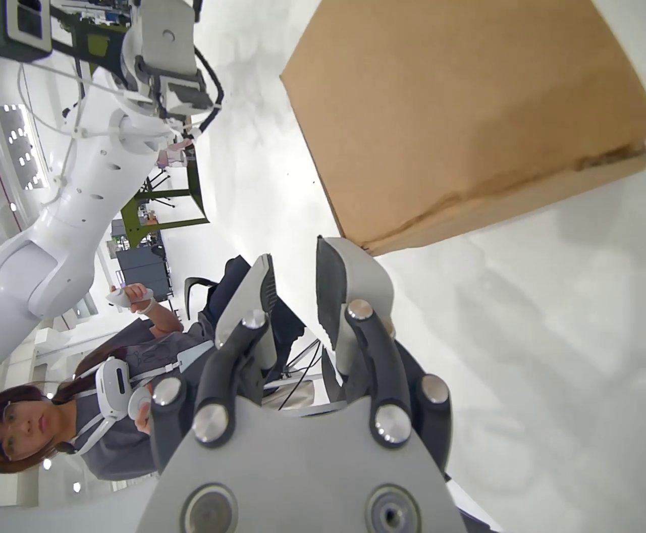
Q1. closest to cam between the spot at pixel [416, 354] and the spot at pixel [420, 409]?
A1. The spot at pixel [420, 409]

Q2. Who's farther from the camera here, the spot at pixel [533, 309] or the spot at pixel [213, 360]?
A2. The spot at pixel [533, 309]

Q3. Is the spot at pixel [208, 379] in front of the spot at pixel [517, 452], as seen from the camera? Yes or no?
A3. Yes

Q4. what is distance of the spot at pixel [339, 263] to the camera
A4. 96 mm

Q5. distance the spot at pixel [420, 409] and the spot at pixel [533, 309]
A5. 97 mm

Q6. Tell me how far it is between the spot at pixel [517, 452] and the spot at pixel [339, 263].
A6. 174 mm

